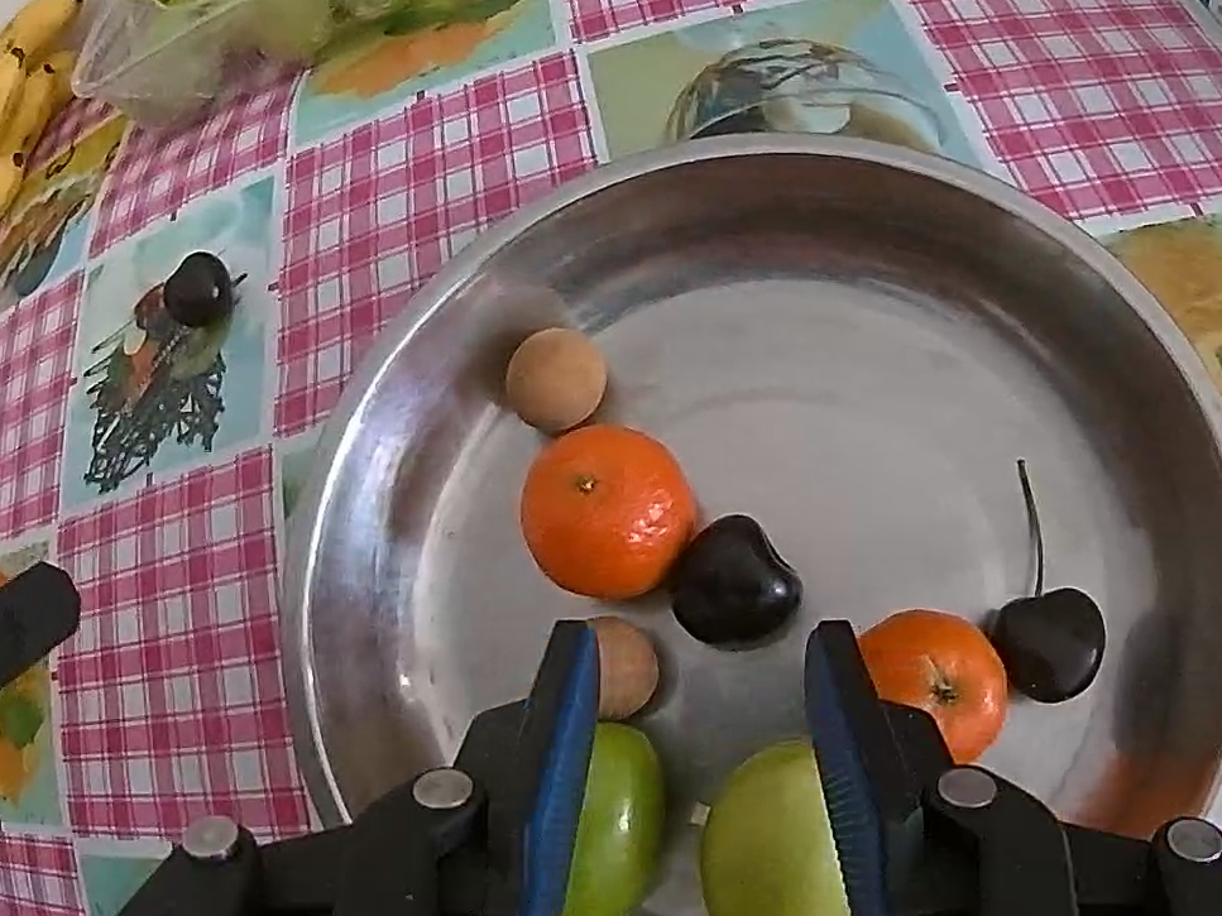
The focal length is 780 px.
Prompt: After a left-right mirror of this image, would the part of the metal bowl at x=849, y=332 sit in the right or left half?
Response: left

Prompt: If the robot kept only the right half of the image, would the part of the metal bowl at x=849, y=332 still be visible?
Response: yes

